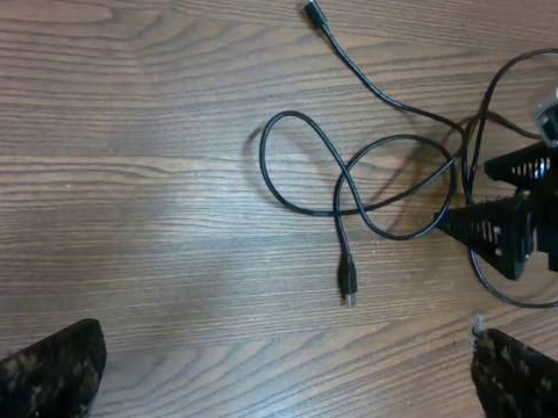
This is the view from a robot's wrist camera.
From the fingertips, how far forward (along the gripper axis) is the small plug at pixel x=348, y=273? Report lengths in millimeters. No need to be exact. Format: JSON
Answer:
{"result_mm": 220}
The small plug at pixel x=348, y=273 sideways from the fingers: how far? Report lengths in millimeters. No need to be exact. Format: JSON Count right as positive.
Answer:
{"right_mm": 51}
